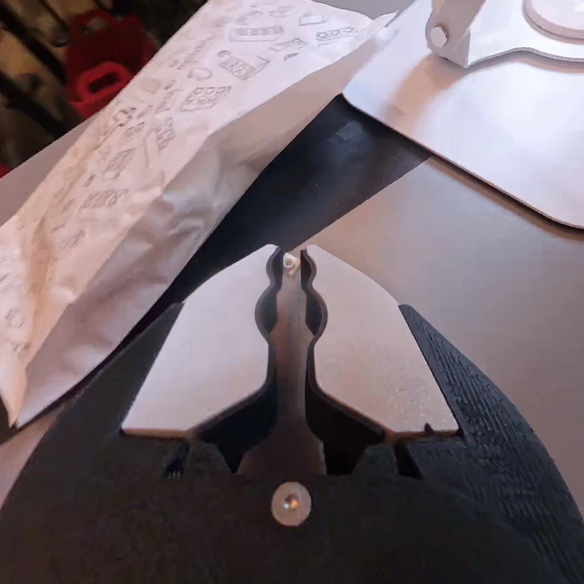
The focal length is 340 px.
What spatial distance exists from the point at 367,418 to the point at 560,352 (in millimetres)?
100

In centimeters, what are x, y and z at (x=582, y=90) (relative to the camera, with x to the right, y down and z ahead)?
(13.5, -9.3, 15.0)

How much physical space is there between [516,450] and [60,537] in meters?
0.075

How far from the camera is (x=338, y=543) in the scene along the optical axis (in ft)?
0.157

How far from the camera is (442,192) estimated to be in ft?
0.513

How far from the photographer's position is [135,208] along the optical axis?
137 mm

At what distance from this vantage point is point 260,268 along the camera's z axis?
11.1 centimetres

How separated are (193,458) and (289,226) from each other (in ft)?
0.427

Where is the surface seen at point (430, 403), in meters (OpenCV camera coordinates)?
(0.028, 0.022, 0.070)

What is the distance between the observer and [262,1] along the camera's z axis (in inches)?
7.52

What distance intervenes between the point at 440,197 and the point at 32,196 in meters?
0.252

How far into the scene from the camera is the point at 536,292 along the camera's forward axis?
132 mm

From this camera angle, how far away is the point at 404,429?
66 millimetres

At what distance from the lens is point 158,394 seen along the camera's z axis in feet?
0.234

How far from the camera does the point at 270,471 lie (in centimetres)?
13.7

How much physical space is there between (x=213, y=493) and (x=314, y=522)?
0.016 meters

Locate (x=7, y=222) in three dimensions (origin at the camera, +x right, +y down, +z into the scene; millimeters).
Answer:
(-188, -47, 222)
